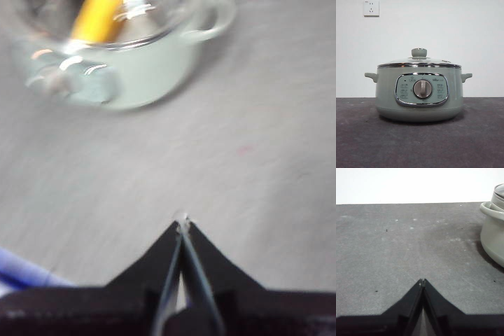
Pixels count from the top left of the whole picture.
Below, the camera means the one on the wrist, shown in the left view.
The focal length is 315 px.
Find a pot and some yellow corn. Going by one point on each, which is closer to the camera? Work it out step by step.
Pot: pixel (131, 69), depth ≈ 35.5 cm
Yellow corn: pixel (96, 18), depth ≈ 40.3 cm
Comparison: 35.5 < 40.3
Closer: pot
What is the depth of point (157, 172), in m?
0.43
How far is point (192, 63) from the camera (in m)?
0.44
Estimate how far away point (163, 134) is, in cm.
44.7
